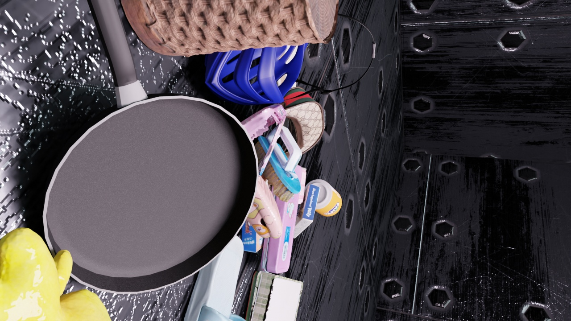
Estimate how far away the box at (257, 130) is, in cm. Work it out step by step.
Edges: (246, 118), (264, 167)
Physical size across the view ≈ 8.0 cm
Size in pixels = sqrt((264 - 246)^2 + (167 - 118)^2) = 52 px
Focal length ≈ 410 px
Depth = focal length * physical size / size in pixels = 410 * 8.0 / 52 = 63.1 cm
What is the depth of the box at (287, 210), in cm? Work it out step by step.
Edges: (297, 165), (276, 273)
Physical size across the view ≈ 21.4 cm
Size in pixels = sqrt((297 - 276)^2 + (273 - 165)^2) = 110 px
Depth = focal length * physical size / size in pixels = 410 * 21.4 / 110 = 79.8 cm
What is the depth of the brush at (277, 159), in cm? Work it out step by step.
Edges: (274, 128), (286, 201)
Physical size across the view ≈ 13.1 cm
Size in pixels = sqrt((286 - 274)^2 + (201 - 128)^2) = 74 px
Depth = focal length * physical size / size in pixels = 410 * 13.1 / 74 = 72.6 cm
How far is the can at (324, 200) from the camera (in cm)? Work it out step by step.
Edges: (317, 179), (332, 216)
Physical size across the view ≈ 10.8 cm
Size in pixels = sqrt((332 - 317)^2 + (216 - 179)^2) = 40 px
Depth = focal length * physical size / size in pixels = 410 * 10.8 / 40 = 110.7 cm
